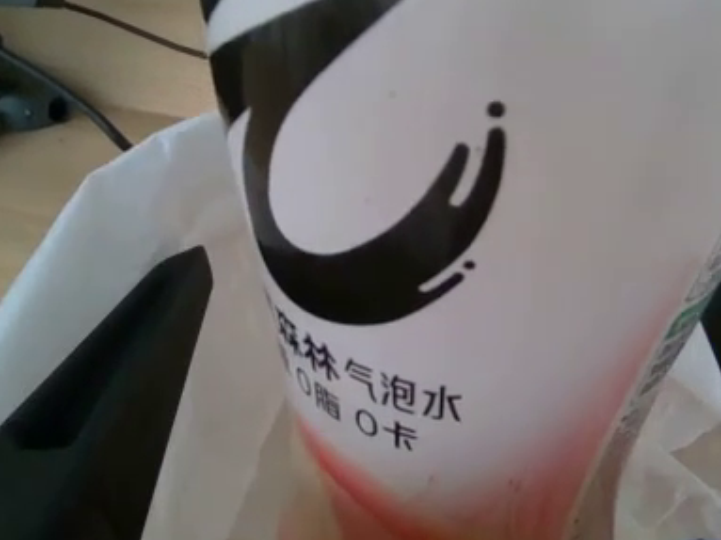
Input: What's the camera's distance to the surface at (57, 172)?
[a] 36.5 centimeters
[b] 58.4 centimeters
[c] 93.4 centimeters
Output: a
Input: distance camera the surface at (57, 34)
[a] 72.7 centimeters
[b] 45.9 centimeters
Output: b
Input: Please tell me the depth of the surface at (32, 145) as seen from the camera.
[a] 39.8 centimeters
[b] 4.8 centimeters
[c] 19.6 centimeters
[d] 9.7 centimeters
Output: a
